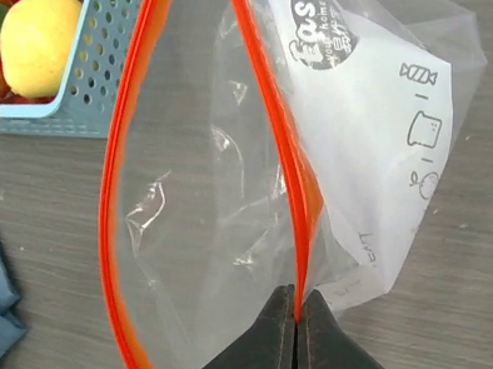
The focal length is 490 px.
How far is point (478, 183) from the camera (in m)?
0.339
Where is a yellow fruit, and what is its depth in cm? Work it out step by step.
Location: (39, 28)
Opposite edges: (1, 31), (68, 51)
Apparent size = √((68 − 1)² + (51 − 31)²) = 70 px
Real size ≈ 5.5 cm
Distance from the camera = focal length × real size / apparent size = 490 × 5.5 / 70 = 38.5 cm
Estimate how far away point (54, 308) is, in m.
0.437
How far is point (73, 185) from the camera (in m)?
0.459
